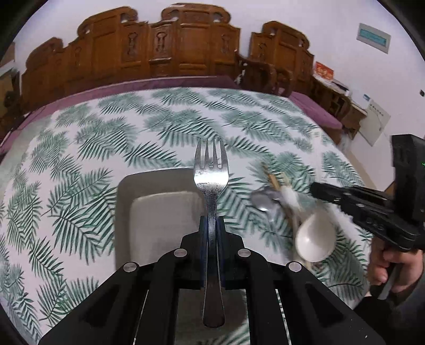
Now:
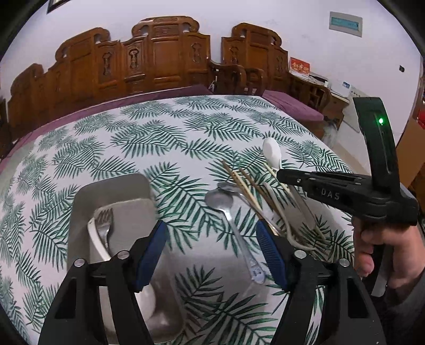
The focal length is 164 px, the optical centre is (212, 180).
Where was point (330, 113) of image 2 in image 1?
[348, 123]
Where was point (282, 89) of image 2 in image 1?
[304, 92]
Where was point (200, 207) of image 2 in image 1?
[245, 206]
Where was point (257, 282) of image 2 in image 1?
hidden
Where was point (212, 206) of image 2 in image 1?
[256, 205]
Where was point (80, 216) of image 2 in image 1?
[122, 207]
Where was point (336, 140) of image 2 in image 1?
[349, 149]
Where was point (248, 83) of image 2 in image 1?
[276, 83]
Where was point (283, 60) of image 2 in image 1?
[308, 63]
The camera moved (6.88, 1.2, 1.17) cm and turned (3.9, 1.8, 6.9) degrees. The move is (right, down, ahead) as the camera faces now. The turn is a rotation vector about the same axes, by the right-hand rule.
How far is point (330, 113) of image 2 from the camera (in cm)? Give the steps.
Same point in image 1: (348, 123)
Lens distortion: too large to triangulate
Depth by eye ~ 118.2 cm
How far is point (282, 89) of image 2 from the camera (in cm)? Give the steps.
Same point in image 1: (304, 92)
Lens distortion: too large to triangulate
Depth by eye ~ 132.3 cm
